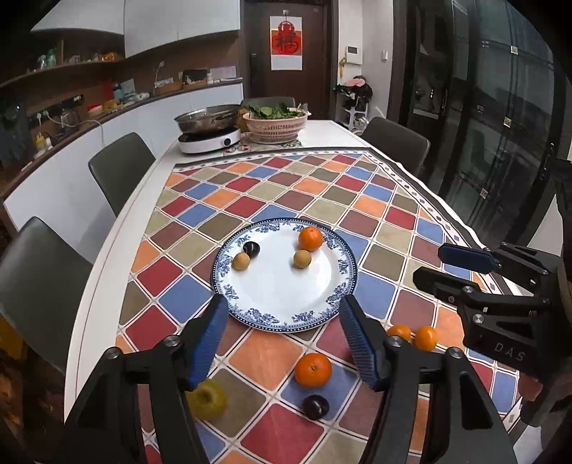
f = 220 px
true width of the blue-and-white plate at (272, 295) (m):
0.212
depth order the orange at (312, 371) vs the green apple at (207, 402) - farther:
orange
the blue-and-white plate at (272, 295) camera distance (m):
0.298
